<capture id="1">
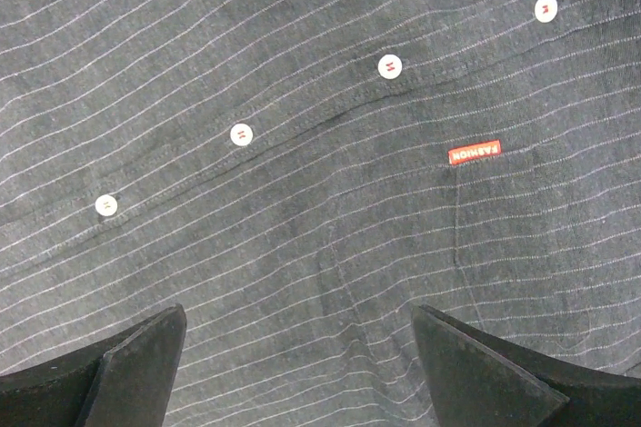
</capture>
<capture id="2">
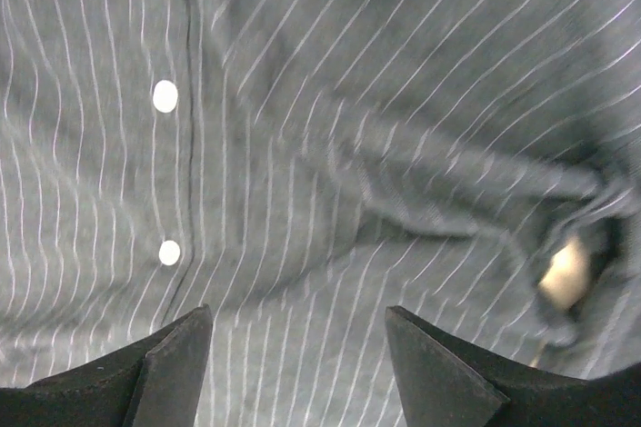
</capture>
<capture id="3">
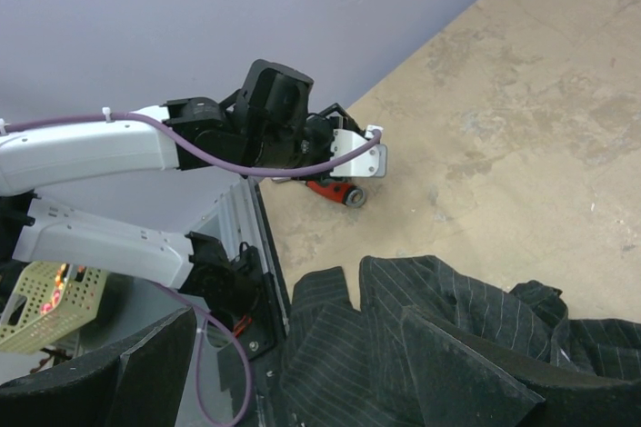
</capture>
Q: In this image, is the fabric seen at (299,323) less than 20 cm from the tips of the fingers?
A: No
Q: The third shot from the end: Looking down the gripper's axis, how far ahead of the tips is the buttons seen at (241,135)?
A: 10.2 cm
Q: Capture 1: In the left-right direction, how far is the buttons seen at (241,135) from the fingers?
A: 3.0 cm to the left
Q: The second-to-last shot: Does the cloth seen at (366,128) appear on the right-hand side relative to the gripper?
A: Yes
